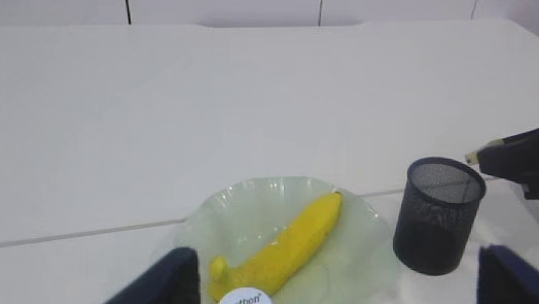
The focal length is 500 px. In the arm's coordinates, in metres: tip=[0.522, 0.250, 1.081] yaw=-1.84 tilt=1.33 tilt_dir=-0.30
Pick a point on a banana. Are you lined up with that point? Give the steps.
Banana: pixel (273, 266)
Where the gripper would land, going straight down: below the image
Gap right in the image ≈ -0.021 m
Gap up in the image ≈ 0.263 m
Image right, in the arm's axes = (cos(yaw), sin(yaw)) = (cos(-1.84), sin(-1.84)) = (-0.266, -0.964)
Image up, in the arm's axes = (-sin(yaw), cos(yaw)) = (0.964, -0.266)
Move = gap right · image right + gap up · image up = -0.021 · (-0.266, -0.964) + 0.263 · (0.964, -0.266) = (0.259, -0.050) m
Goal = tip + move = (0.522, 0.250) + (0.259, -0.050) = (0.781, 0.200) m
Distance to move = √(0.259² + (-0.050)²) = 0.264 m
Lined up (within 0.02 m)? 0.264 ≥ 0.02, so no
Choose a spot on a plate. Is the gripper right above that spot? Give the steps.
Plate: pixel (355, 266)
Where the gripper would land, going straight down: below the image
Gap right in the image ≈ 0.067 m
Gap up in the image ≈ 0.292 m
Image right, in the arm's axes = (cos(yaw), sin(yaw)) = (cos(-1.84), sin(-1.84)) = (-0.266, -0.964)
Image up, in the arm's axes = (-sin(yaw), cos(yaw)) = (0.964, -0.266)
Move = gap right · image right + gap up · image up = 0.067 · (-0.266, -0.964) + 0.292 · (0.964, -0.266) = (0.264, -0.142) m
Goal = tip + move = (0.522, 0.250) + (0.264, -0.142) = (0.786, 0.108) m
Distance to move = √(0.264² + (-0.142)²) = 0.300 m
Lined up (within 0.02 m)? 0.300 ≥ 0.02, so no
